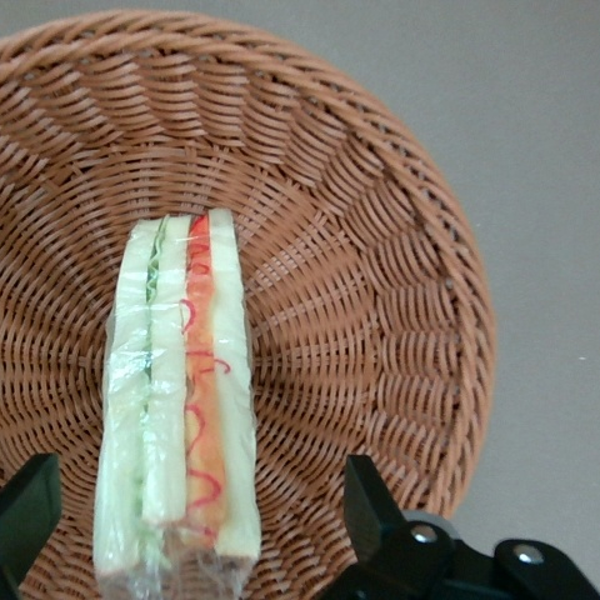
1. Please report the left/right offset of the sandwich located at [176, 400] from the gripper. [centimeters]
left by 0.9 cm
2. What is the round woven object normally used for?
Holding or serving food and other items.
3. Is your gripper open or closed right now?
My gripper is open.
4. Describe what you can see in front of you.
A wrapped sandwich with white bread and green and orange-red layers lies in a round brown woven basket. The basket rests on a plain grey surface, and two black gripper fingers reach in from the bottom of the view.
